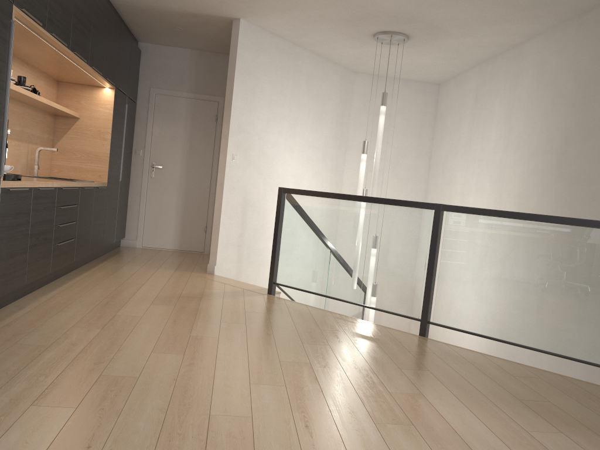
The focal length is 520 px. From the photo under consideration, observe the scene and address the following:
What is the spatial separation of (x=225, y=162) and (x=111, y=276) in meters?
1.64

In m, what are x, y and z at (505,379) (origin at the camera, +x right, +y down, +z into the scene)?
(1.22, 0.92, 3.09)

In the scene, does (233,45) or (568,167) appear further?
(233,45)

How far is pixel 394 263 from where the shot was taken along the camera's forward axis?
13.4 feet

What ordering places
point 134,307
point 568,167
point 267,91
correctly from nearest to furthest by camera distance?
point 134,307
point 568,167
point 267,91

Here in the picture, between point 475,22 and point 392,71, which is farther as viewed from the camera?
point 392,71

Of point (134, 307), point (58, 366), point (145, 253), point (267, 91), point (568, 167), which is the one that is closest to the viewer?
point (58, 366)

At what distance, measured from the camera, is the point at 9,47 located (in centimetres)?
308

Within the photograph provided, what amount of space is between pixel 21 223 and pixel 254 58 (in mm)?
3107

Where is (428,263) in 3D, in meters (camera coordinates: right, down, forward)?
(0.96, 0.29, 3.88)

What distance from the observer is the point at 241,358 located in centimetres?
296

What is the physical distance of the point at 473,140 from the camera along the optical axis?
6085mm

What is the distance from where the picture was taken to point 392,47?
5.84 metres

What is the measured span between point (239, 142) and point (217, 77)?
70.9 inches

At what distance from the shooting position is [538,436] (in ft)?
7.68

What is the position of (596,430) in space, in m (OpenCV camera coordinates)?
(1.42, 0.98, 2.48)

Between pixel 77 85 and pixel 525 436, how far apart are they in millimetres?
5329

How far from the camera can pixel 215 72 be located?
6.96 meters

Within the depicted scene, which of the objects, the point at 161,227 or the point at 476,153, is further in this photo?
the point at 161,227

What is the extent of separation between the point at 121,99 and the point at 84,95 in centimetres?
47

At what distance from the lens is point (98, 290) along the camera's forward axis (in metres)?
4.24

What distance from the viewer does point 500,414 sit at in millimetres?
2547

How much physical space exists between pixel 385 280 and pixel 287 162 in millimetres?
2602
